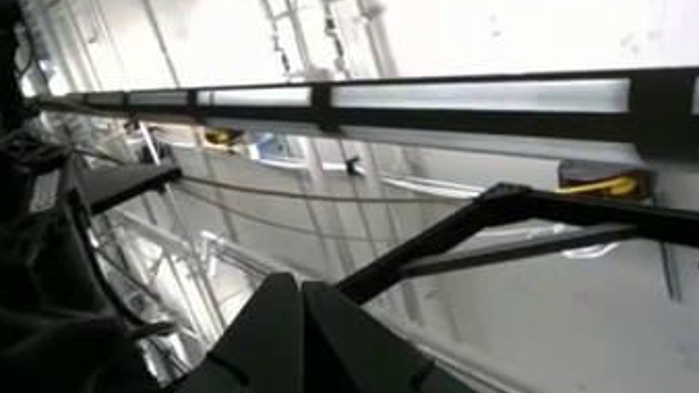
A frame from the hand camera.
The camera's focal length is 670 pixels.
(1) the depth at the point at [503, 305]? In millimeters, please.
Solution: Around 3195 millimeters.
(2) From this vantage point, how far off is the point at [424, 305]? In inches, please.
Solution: Its depth is about 142 inches.
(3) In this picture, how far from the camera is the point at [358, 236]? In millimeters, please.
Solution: About 3696 millimeters from the camera.
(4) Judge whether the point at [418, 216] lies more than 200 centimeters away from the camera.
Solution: yes
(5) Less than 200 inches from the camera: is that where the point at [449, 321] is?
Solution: yes
